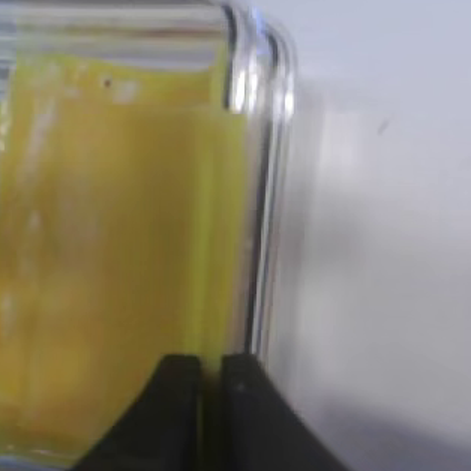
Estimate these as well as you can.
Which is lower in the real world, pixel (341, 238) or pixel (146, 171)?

pixel (341, 238)

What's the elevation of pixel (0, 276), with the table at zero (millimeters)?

36

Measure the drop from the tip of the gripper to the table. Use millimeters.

76

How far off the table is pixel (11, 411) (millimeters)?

35

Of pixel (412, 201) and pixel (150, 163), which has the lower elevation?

pixel (412, 201)

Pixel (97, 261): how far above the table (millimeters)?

45

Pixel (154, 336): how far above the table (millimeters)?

52

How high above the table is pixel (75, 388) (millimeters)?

41

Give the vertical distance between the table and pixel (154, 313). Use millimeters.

53

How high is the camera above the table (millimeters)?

187

